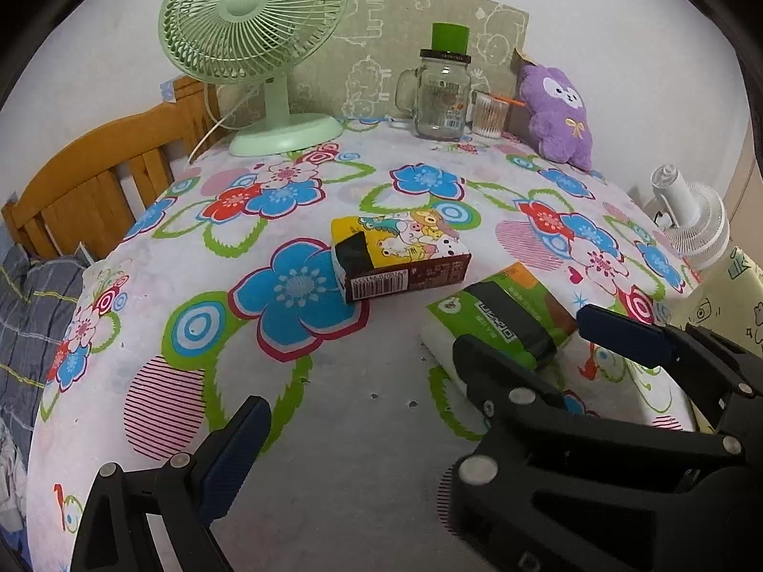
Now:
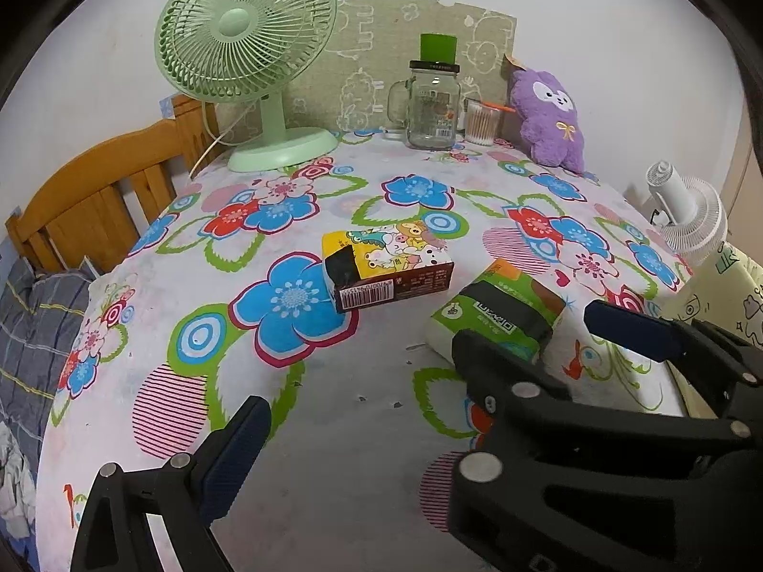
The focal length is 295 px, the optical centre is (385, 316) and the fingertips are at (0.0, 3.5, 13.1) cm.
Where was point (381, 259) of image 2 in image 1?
[395, 248]
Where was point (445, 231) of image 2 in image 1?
[457, 221]
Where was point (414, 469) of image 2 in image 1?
[431, 473]
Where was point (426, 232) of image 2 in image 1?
[441, 221]
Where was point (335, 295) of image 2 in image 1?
[345, 284]
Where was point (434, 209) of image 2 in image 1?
[444, 199]
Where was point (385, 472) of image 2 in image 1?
[400, 477]
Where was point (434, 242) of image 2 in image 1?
[450, 231]
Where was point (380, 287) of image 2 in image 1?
[393, 277]
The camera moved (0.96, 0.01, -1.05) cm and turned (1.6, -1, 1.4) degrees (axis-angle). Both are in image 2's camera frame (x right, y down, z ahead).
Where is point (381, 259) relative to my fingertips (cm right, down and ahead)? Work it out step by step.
Match in image 1: (395, 248)
Lens distortion: small
Without the rotation = (395, 248) rotated by (-1.6, 1, -1.4) degrees = (399, 256)
Disparity in x = 399 - 381 = 18 px
Pixels from centre = 399 - 385 = 14 px
Depth = (focal length * move right - pixels from centre * move ahead) / disparity = (295 * 0.96 - 14 * (-1.05)) / 18 = (283.2 - (-14.7)) / 18 = 297.9 / 18 = 16.5 cm
Right of the camera = (x - centre x) * depth / focal length = (381 - 385) * 16.5 / 295 = -0.2 cm
Down from the camera = (y - centre y) * depth / focal length = (259 - 316) * 16.5 / 295 = -3.2 cm
From the fingertips = (right, down, depth) - fingertips = (-0.2, -3.2, 16.5) - (0.0, 3.5, 13.1) = (-0.2, -6.7, 3.4) cm
Between the fingers? no
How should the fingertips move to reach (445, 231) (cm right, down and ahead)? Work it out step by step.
Match in image 1: (457, 221)
Lens distortion: small
Without the rotation = (457, 221) rotated by (-1.6, 1, -1.4) degrees = (460, 228)
Disparity in x = 460 - 445 = 15 px
Pixels from centre = 460 - 385 = 75 px
Depth = (focal length * move right - pixels from centre * move ahead) / disparity = (295 * 0.96 - 75 * (-1.05)) / 15 = (283.2 - (-78.75)) / 15 = 361.95 / 15 = 24.1 cm
Right of the camera: about 5.1 cm
Down from the camera: about -7.3 cm
From the fingertips = (right, down, depth) - fingertips = (5.1, -7.3, 24.1) - (0.0, 3.5, 13.1) = (5.1, -10.8, 11.0) cm
Between the fingers? no
